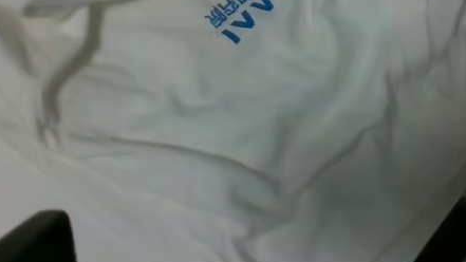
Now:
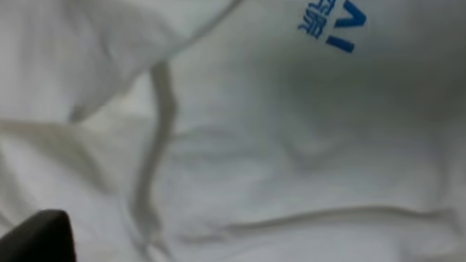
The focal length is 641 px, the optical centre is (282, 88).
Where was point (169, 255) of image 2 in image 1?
[59, 140]
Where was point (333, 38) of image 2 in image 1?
[227, 31]
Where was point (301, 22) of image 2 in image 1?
[208, 14]
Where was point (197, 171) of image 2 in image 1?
[99, 91]
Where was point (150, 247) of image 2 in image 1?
[47, 130]
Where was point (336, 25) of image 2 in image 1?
[232, 24]
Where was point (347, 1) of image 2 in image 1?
[245, 11]
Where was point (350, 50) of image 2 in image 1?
[237, 42]
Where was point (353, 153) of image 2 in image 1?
[217, 113]
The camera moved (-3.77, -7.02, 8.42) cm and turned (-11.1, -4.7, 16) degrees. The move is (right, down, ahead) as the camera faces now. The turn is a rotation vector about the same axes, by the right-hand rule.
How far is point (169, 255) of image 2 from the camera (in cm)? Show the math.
Same point in image 1: (59, 140)
Lens distortion: small
With the camera's turn undone = (59, 140) rotated by (11.1, 4.7, -16) degrees = (122, 68)
Parallax in y = 68 - 255 = -187 px
Pixels from centre = 68 - 88 = -20 px
Depth = (focal length * move down - pixels from centre * move ahead) / parallax = (641 * (-7.02) - (-20) * 8.42) / (-187) = (-4499.82 - (-168.4)) / (-187) = -4331.42 / (-187) = 23.2 cm
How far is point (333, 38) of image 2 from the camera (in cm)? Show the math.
Same point in image 1: (227, 31)
Lens distortion: small
With the camera's turn undone = (227, 31) rotated by (11.1, 4.7, -16) degrees = (247, -85)
Parallax in y = -85 - 38 = -123 px
Pixels from centre = -85 - 88 = -173 px
Depth = (focal length * move down - pixels from centre * move ahead) / parallax = (641 * (-7.02) - (-173) * 8.42) / (-123) = (-4499.82 - (-1456.66)) / (-123) = -3043.16 / (-123) = 24.7 cm
